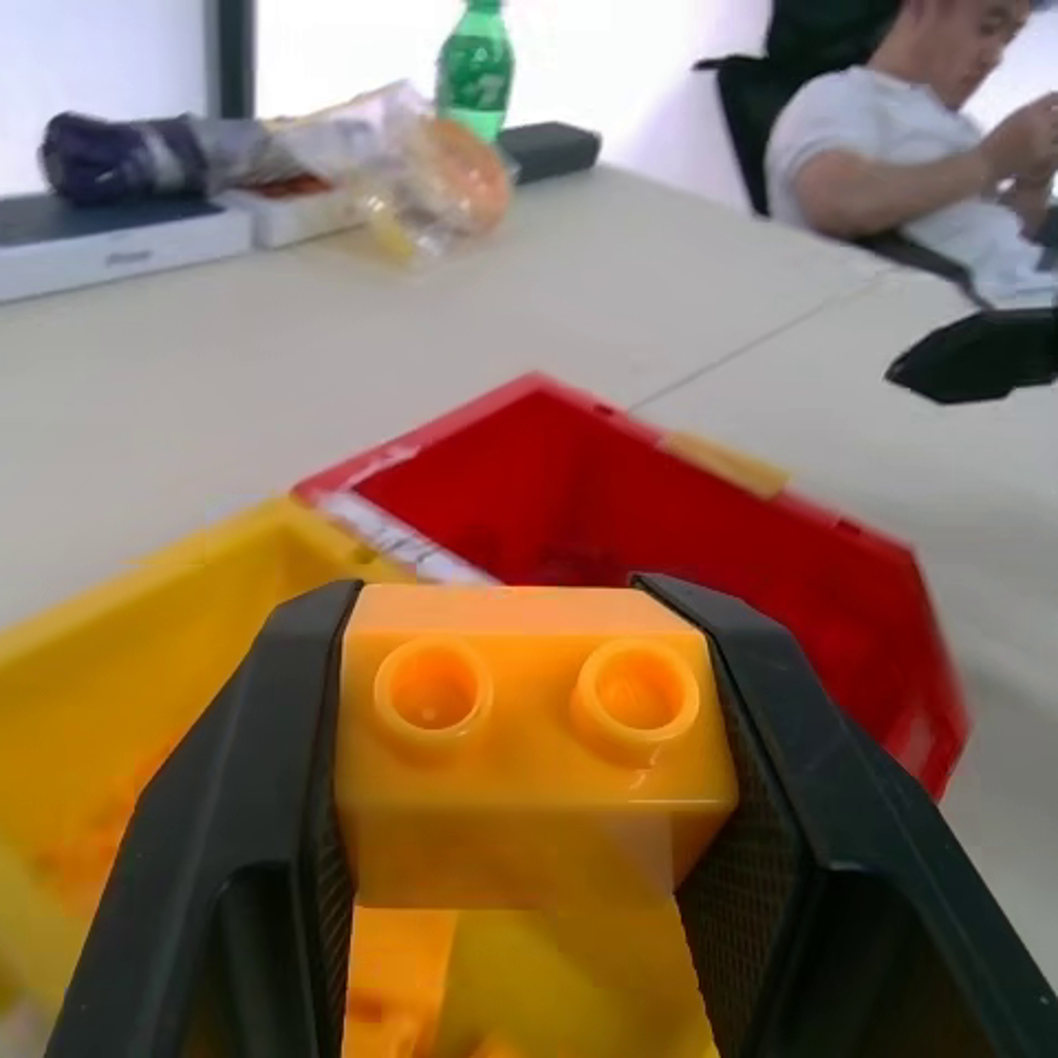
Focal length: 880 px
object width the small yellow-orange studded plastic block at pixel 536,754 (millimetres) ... 32
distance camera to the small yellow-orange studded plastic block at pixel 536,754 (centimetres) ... 7.1
